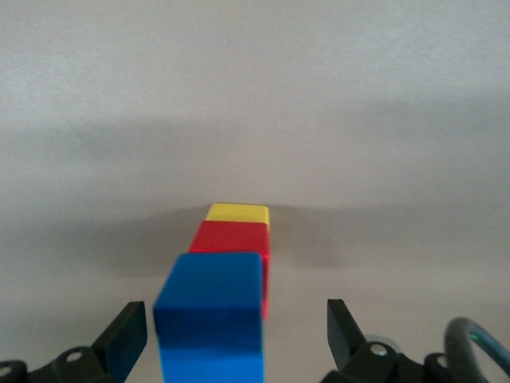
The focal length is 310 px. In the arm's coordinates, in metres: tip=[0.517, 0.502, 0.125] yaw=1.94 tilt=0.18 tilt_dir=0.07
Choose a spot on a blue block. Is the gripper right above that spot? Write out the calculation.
Blue block: at (208, 321)
Going straight down, the gripper lands at: (236, 305)
Error right in the image: about -0.009 m
Error up in the image: about 0.009 m, ignoring height (the point only appears below the landing spot because of the viewpoint)
Image right, in the arm's axes = (cos(yaw), sin(yaw)) = (cos(1.94), sin(1.94)) = (-0.361, 0.933)
Image up, in the arm's axes = (-sin(yaw), cos(yaw)) = (-0.933, -0.361)
Move = error right * image right + error up * image up = -0.009 * (-0.361, 0.933) + 0.009 * (-0.933, -0.361) = (-0.005, -0.012) m
Target = tip + move = (0.517, 0.502) + (-0.005, -0.012) = (0.512, 0.490) m
Length of the move = sqrt((-0.005)^2 + (-0.012)^2) = 0.013 m
Lined up (within 0.02 m)? 0.013 < 0.02, so yes
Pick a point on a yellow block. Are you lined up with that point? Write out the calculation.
Yellow block: at (220, 211)
Going straight down, the gripper lands at: (236, 305)
Error right in the image: about -0.024 m
Error up in the image: about 0.016 m
Image right, in the arm's axes = (cos(yaw), sin(yaw)) = (cos(1.94), sin(1.94)) = (-0.361, 0.933)
Image up, in the arm's axes = (-sin(yaw), cos(yaw)) = (-0.933, -0.361)
Move = error right * image right + error up * image up = -0.024 * (-0.361, 0.933) + 0.016 * (-0.933, -0.361) = (-0.006, -0.028) m
Target = tip + move = (0.517, 0.502) + (-0.006, -0.028) = (0.511, 0.474) m
Length of the move = sqrt((-0.006)^2 + (-0.028)^2) = 0.029 m
Lined up (within 0.02 m)? 0.029 >= 0.02, so no
